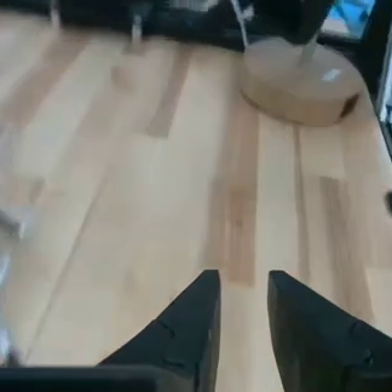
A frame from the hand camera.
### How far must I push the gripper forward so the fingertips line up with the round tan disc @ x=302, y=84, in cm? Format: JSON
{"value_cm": 36.6}

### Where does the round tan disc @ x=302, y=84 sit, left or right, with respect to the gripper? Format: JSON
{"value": "right"}

